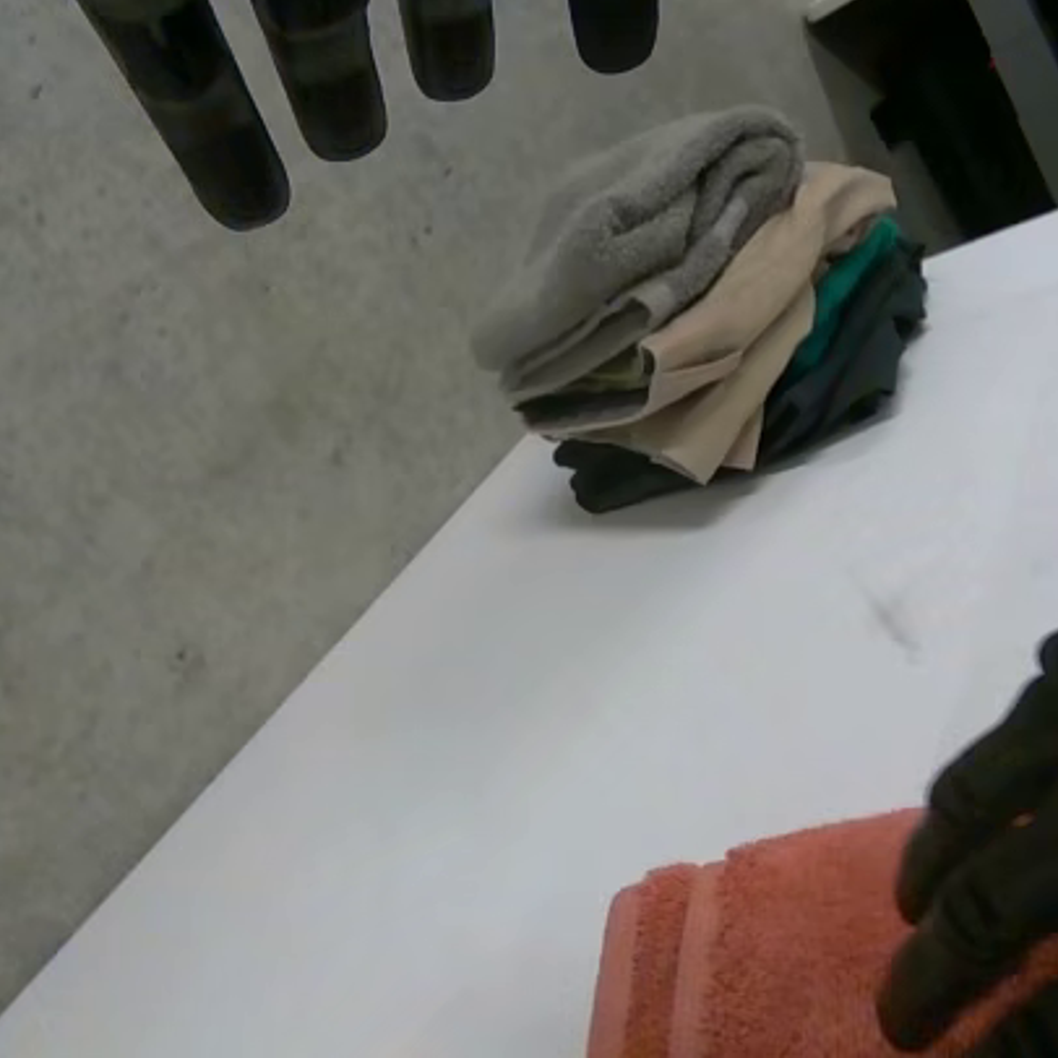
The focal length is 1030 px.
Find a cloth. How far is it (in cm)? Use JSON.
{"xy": [650, 217], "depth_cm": 56.2}
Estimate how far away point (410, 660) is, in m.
0.676
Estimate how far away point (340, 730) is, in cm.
64.4
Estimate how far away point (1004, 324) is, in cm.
59.8
